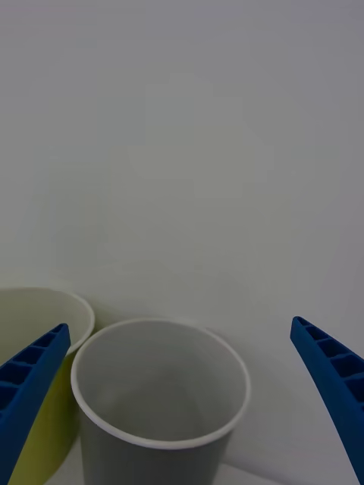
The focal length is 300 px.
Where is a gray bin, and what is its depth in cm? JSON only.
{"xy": [156, 408], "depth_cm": 46.9}
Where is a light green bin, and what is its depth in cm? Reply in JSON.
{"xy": [41, 318], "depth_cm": 48.6}
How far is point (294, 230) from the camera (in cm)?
37.9
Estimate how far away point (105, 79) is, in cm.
39.4
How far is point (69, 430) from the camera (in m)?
0.440
